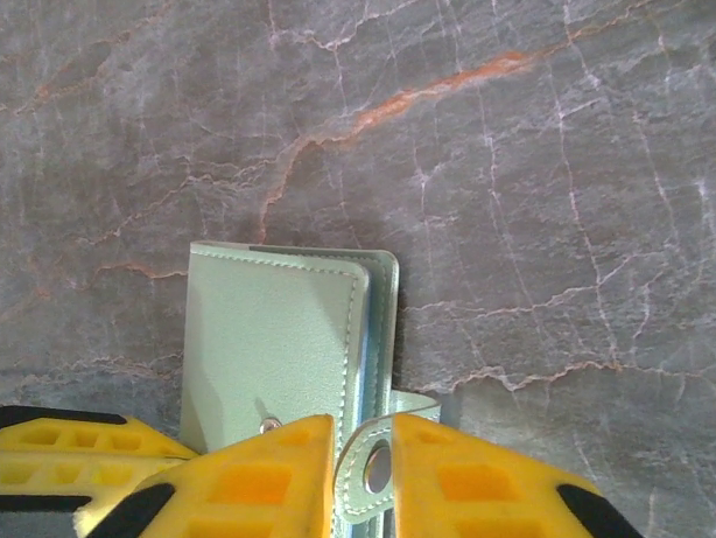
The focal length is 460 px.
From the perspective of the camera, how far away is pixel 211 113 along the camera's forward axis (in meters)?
0.17

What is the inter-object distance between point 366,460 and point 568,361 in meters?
0.06

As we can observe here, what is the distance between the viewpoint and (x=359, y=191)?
0.471 ft

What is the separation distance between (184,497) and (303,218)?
104 millimetres

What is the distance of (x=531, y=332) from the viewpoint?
11.9 centimetres

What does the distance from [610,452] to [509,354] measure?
0.03m

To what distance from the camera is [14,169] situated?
244 millimetres

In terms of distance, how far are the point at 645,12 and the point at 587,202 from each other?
0.05 metres

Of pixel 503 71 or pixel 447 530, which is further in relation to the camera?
pixel 503 71

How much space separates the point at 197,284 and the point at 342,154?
0.205 ft

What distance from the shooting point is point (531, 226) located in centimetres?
11.9

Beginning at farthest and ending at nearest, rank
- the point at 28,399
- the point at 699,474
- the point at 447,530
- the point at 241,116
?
1. the point at 28,399
2. the point at 241,116
3. the point at 699,474
4. the point at 447,530

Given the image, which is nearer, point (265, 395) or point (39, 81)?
point (265, 395)

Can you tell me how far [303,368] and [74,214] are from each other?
16.0 centimetres

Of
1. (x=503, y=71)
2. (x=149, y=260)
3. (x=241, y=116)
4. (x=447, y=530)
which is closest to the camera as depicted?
(x=447, y=530)

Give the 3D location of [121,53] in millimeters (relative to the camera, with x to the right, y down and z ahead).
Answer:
(-105, -96, 202)

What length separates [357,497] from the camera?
0.340ft

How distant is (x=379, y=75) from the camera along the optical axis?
0.14 metres

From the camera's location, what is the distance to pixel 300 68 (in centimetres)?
15.5

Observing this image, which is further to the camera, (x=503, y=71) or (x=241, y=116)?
(x=241, y=116)

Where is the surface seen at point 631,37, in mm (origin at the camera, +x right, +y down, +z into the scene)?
(66, -56, 108)

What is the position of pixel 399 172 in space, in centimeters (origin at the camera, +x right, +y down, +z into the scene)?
(1.3, -2.9, 13.7)

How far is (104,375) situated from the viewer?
0.20m
